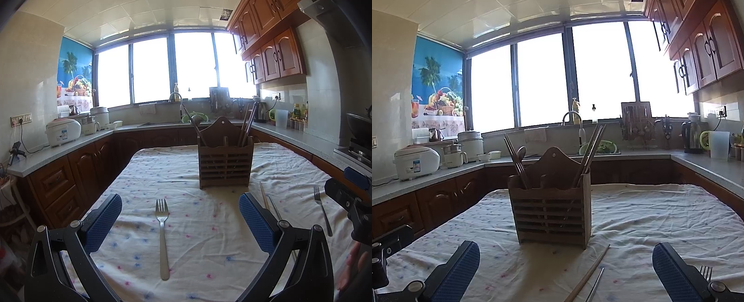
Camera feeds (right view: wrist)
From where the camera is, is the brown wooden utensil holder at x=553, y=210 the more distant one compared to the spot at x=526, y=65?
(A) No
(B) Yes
A

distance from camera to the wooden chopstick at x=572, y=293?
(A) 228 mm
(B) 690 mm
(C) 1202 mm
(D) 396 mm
A

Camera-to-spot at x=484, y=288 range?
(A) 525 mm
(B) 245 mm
B

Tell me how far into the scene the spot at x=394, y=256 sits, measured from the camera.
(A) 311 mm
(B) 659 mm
A

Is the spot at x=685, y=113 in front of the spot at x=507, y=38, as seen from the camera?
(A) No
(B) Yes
B

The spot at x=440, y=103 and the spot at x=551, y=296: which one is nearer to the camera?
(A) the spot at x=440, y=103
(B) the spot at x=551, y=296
B

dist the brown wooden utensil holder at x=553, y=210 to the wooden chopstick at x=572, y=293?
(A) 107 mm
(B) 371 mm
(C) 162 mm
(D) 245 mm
C

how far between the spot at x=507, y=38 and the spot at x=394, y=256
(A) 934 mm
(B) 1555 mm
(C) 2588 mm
C

